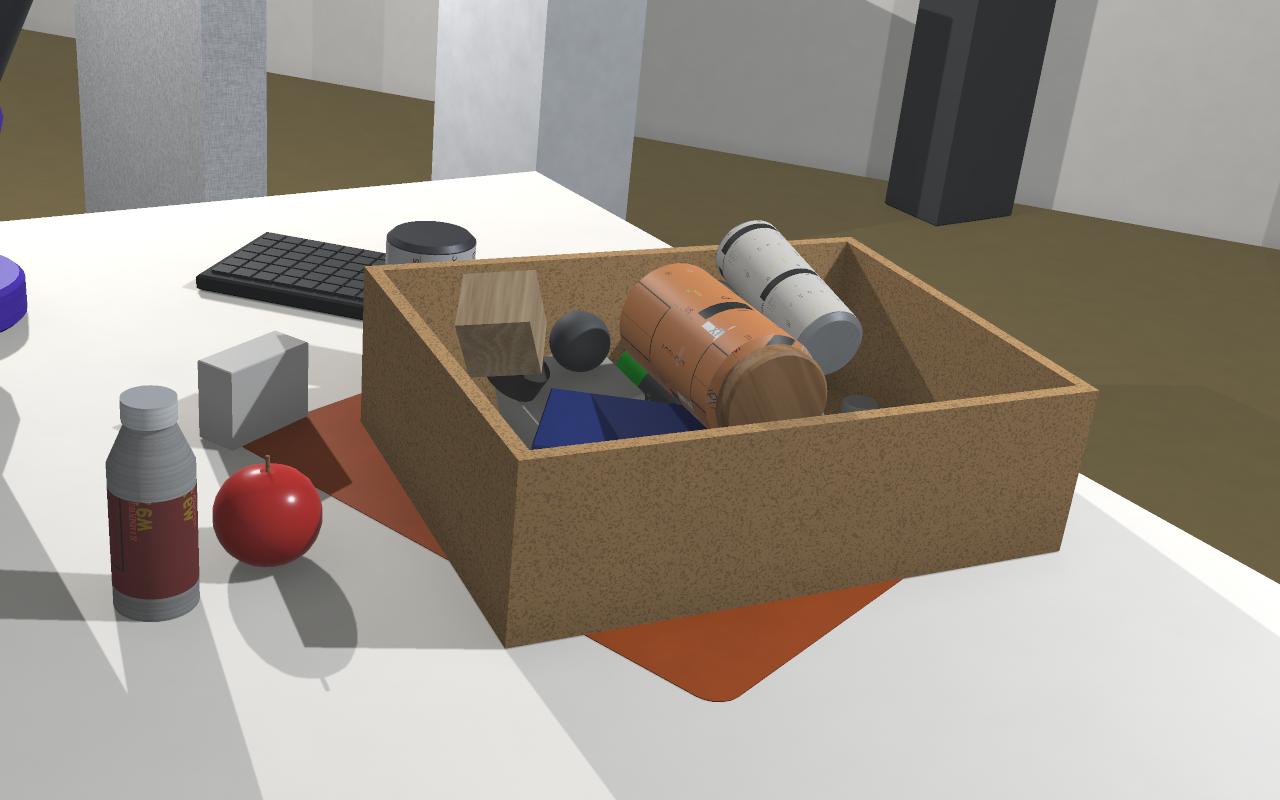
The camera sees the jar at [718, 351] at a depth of 91.3 centimetres.
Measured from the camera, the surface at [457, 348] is 109.6 centimetres away.
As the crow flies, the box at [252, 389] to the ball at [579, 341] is 22.6 centimetres.
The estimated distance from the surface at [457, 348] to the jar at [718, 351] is 25.7 centimetres.
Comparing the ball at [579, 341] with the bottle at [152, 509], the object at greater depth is the ball.
